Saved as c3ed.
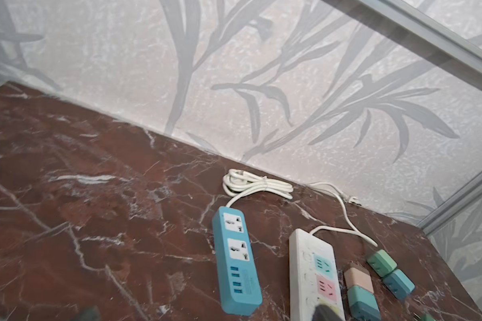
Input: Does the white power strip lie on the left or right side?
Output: right
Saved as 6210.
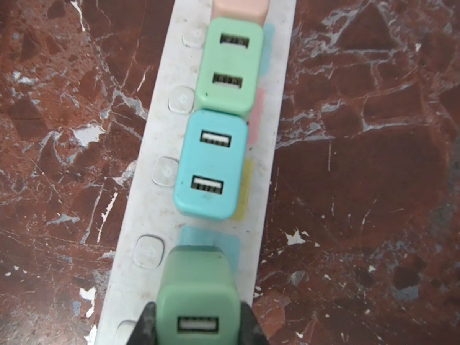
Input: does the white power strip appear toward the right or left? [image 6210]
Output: left
